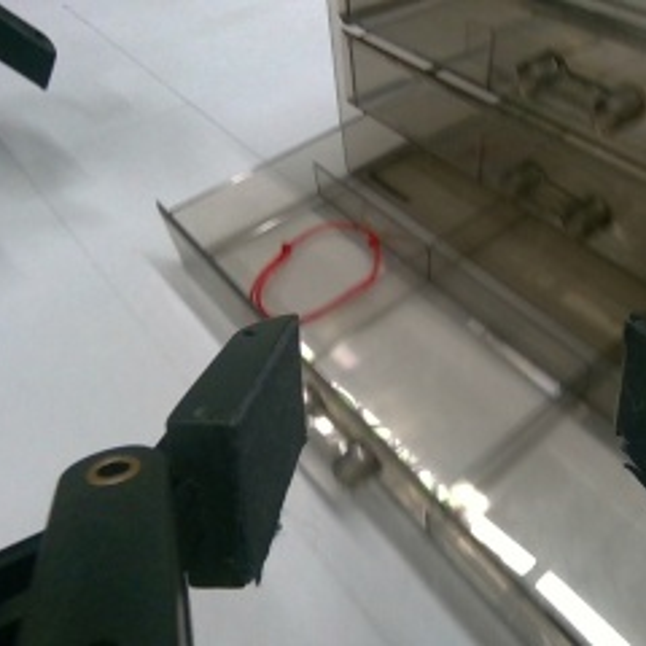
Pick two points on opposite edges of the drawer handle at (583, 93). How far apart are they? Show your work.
Real size ≈ 3.5 cm
Opposite edges: (517, 66), (639, 117)
Size in pixels = √((639 − 517)² + (117 − 66)²) = 132 px
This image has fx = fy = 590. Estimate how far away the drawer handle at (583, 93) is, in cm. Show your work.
Depth = focal length × real size / size in pixels = 590 × 3.5 / 132 = 15.6 cm
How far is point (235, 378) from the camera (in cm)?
7.9
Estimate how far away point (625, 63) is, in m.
0.14
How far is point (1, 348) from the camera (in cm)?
21.1
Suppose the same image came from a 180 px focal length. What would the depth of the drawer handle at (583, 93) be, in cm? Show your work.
Depth = focal length × real size / size in pixels = 180 × 3.5 / 132 = 4.8 cm
